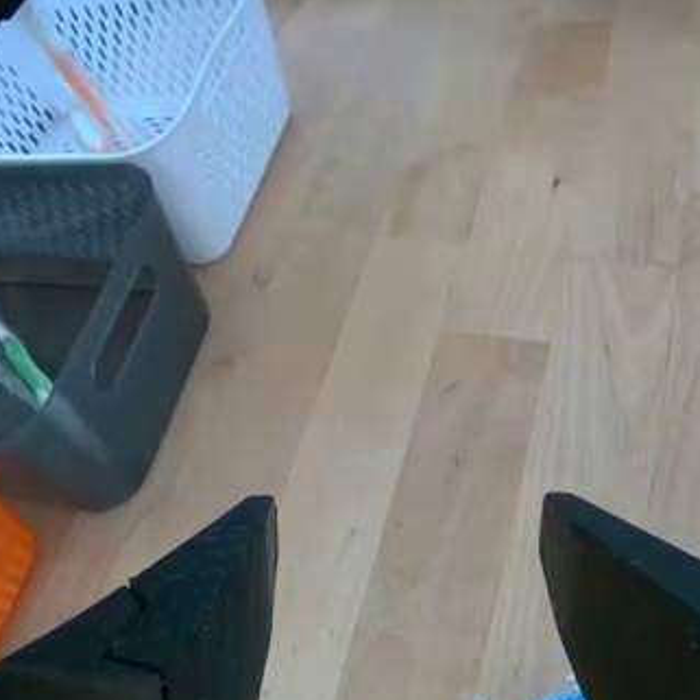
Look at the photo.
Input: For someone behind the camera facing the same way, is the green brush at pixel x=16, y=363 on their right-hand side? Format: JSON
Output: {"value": "no"}
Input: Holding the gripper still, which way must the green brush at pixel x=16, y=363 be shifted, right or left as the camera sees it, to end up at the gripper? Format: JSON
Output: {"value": "right"}
